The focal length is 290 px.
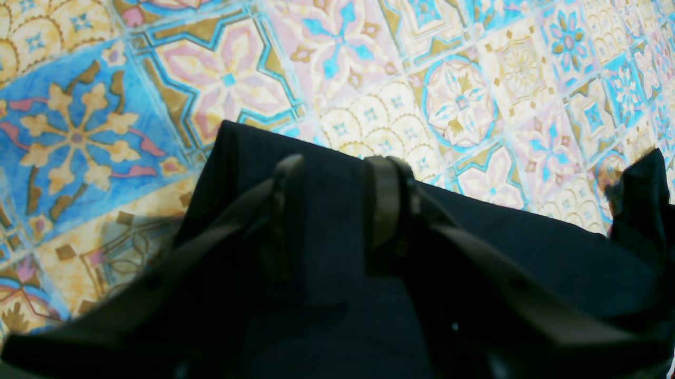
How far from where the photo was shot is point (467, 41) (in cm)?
26.0

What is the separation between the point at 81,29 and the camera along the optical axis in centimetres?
16.1

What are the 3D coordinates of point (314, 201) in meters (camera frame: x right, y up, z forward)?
(-0.019, -0.006, 0.185)

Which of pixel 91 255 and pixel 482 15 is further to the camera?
pixel 482 15

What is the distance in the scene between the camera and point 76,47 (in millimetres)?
160

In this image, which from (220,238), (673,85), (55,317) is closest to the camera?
(220,238)

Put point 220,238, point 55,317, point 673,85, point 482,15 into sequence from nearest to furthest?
point 220,238, point 55,317, point 482,15, point 673,85

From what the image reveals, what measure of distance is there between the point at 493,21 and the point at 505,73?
5.0cm

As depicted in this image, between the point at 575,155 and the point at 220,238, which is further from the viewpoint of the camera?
the point at 575,155

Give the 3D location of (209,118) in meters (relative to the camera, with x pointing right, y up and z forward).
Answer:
(-0.086, 0.048, 0.183)

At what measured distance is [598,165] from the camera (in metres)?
0.32

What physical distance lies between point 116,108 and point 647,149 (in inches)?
21.81

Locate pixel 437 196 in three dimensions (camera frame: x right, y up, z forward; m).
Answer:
(0.081, -0.004, 0.245)

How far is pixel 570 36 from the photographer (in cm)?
31.0

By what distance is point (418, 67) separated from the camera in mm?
242

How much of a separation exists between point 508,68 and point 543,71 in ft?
0.17

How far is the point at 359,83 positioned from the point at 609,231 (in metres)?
0.33

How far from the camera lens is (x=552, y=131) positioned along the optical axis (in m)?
0.30

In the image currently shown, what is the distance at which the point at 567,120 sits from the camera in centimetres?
30.7

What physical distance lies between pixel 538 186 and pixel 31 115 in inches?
15.57

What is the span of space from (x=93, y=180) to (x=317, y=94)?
0.15 m

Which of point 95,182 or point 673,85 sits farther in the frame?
point 673,85

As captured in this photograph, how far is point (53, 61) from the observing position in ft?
0.51
